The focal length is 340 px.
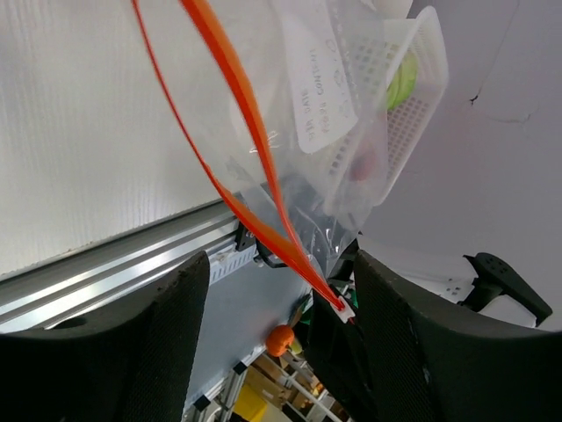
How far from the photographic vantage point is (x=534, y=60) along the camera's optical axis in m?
0.55

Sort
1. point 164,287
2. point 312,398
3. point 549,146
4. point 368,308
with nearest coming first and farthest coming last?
point 164,287 → point 368,308 → point 549,146 → point 312,398

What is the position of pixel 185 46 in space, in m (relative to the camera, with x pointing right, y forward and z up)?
(-0.075, 0.269, 0.126)

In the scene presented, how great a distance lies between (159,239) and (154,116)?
14.3 centimetres

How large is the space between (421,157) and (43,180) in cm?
65.1

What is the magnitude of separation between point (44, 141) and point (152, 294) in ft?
0.61

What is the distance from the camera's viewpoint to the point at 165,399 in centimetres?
9.2

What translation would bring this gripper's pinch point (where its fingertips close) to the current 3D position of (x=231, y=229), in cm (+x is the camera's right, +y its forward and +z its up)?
(-6.8, 32.6, -1.3)

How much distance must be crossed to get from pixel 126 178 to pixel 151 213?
54mm

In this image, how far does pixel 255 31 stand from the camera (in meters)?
0.32

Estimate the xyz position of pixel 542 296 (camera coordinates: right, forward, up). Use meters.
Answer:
(0.500, 0.642, -0.172)

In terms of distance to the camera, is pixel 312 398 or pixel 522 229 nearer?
pixel 522 229

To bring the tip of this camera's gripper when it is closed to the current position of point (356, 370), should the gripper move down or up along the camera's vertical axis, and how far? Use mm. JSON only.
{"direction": "down", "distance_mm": 99}

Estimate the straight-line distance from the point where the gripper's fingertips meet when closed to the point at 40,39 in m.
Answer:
0.18

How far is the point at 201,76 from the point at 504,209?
607mm

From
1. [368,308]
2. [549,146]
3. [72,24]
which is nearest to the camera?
[368,308]

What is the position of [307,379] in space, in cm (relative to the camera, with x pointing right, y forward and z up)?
(30.5, 389.4, -198.0)

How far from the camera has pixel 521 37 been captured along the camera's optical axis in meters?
0.55

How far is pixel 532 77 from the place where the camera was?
0.55 metres

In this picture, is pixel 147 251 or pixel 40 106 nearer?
pixel 40 106

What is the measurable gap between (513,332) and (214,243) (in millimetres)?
421

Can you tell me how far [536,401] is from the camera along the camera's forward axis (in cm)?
4.5

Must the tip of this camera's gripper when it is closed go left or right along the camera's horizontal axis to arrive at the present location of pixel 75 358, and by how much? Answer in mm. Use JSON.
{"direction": "left", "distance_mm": 31}

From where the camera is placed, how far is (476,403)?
5.8 centimetres

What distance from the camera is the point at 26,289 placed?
27.4 cm

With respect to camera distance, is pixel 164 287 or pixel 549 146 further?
pixel 549 146

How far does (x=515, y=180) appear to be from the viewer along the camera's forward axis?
611 mm
